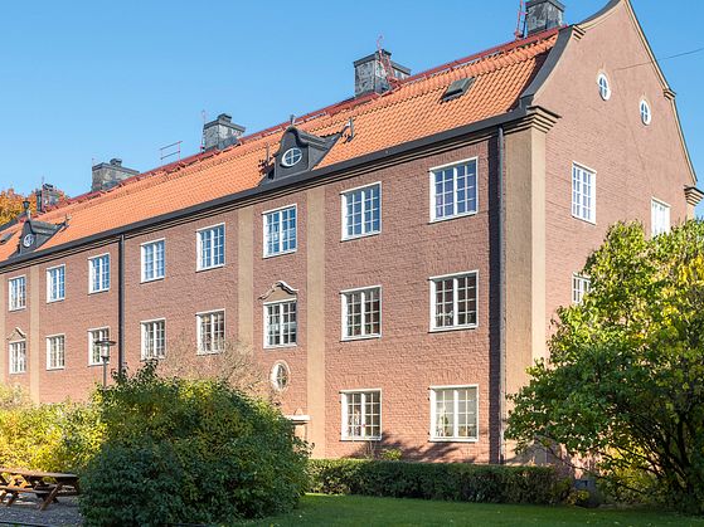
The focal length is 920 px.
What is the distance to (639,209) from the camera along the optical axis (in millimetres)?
25983

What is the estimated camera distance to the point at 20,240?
4045 centimetres

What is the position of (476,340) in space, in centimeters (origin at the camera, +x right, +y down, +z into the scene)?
(299, 184, 2221)

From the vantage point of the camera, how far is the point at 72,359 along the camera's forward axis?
36.2 meters

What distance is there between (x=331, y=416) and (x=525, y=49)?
1137cm

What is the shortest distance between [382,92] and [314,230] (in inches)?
258

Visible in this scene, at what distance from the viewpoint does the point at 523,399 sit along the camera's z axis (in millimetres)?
17294

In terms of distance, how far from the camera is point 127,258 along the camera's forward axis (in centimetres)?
3386

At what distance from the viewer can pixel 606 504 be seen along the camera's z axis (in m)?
18.8

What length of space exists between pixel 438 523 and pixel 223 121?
2665cm

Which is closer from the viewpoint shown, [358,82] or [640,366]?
[640,366]

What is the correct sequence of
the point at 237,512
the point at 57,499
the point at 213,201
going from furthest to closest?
the point at 213,201 > the point at 57,499 > the point at 237,512

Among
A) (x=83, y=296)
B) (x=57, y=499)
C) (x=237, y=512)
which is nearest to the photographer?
(x=237, y=512)

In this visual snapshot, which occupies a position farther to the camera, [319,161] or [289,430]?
[319,161]

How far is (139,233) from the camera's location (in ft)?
109

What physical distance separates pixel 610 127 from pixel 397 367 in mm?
8709

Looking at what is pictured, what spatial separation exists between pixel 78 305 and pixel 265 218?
1162 cm

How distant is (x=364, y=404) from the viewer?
24.7m

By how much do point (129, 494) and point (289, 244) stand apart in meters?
14.4

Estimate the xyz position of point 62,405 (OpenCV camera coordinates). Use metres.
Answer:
(-7.63, 3.75, 24.04)

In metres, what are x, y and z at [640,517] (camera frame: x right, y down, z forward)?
(4.80, 4.24, 15.53)

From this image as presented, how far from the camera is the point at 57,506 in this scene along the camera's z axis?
18104 millimetres

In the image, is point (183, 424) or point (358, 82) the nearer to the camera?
point (183, 424)
